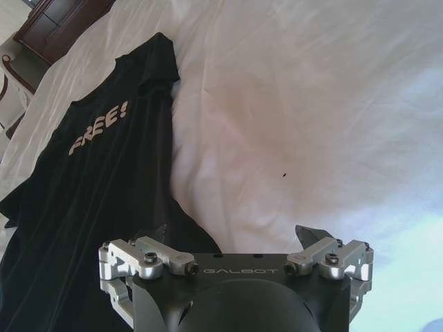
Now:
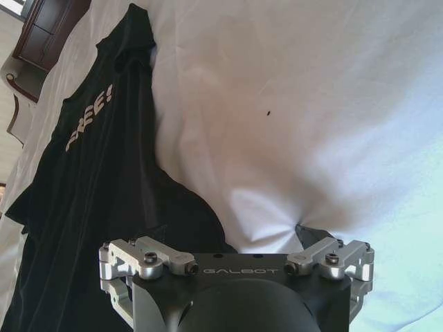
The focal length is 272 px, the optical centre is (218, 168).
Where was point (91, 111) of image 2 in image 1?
[102, 122]
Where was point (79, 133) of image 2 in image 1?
[87, 140]
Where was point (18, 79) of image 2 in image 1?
[14, 62]
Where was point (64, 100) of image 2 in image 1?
[72, 103]
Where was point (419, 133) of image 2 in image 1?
[400, 220]
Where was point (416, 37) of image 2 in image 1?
[407, 146]
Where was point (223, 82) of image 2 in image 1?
[244, 135]
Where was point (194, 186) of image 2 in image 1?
[205, 221]
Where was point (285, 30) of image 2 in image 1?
[305, 108]
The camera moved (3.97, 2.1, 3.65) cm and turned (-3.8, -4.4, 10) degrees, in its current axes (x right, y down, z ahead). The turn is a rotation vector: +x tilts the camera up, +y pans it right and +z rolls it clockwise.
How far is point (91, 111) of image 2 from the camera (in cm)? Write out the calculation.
Same point in image 1: (102, 122)
Lens distortion: small
Corrected for the turn = (102, 122) rotated by (3.8, 4.4, -10) degrees = (117, 124)
Parallax in x = 117 - 91 = 26 px
Pixels from centre = 117 - 218 = -101 px
Depth = (focal length · move right - pixels from centre · move ahead) / parallax = (272 · 3.97 - (-101) · 3.65) / 26 = (1079.84 - (-368.65)) / 26 = 1448.49 / 26 = 55.7 cm
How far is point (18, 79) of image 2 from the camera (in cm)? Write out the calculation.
Same point in image 1: (14, 62)
Lens distortion: small
Corrected for the turn = (14, 62) rotated by (3.8, 4.4, -10) degrees = (25, 82)
Parallax in x = 25 - 18 = 7 px, too small to triangulate
Depth by eye ≈ 260.4 cm
